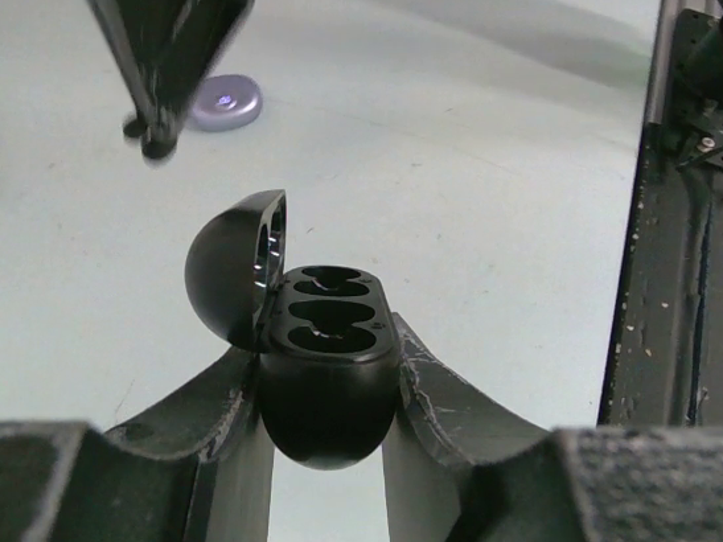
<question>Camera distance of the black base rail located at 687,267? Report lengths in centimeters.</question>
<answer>About 46.9 cm</answer>
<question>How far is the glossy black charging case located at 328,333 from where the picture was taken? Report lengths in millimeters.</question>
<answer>About 115 mm</answer>
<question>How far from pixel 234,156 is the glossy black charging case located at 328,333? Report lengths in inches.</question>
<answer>About 14.9 in</answer>
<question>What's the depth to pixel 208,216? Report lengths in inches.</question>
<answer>About 17.3 in</answer>
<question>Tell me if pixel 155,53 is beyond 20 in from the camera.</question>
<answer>Nope</answer>
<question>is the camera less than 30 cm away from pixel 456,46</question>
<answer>Nope</answer>
